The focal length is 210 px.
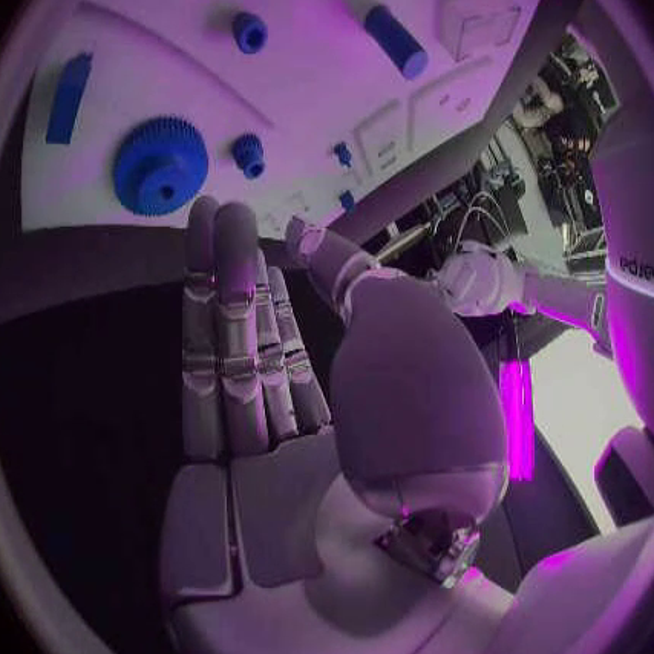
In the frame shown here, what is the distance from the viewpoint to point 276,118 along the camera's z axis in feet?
0.385

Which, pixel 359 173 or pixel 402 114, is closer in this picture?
pixel 402 114

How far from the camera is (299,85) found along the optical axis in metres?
0.099

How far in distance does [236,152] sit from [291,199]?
0.115 metres

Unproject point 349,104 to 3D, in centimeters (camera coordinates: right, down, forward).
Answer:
(1.8, -14.7, 13.3)

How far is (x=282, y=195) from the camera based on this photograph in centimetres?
21.3

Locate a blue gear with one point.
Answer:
(160, 166)

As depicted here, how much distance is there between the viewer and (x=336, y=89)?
4.47 inches

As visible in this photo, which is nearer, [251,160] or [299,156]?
[251,160]

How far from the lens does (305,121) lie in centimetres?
13.3

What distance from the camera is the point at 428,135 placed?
22.0 cm

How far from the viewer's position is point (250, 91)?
8.8cm

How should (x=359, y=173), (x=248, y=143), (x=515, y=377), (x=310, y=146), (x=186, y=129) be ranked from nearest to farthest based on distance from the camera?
(x=186, y=129) < (x=248, y=143) < (x=310, y=146) < (x=359, y=173) < (x=515, y=377)

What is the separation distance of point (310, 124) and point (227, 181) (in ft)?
0.261

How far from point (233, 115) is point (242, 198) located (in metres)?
0.085

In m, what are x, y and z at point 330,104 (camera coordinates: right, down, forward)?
(0.001, -0.139, 0.126)

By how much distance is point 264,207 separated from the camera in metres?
0.215

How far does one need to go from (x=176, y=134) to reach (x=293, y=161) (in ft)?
0.371
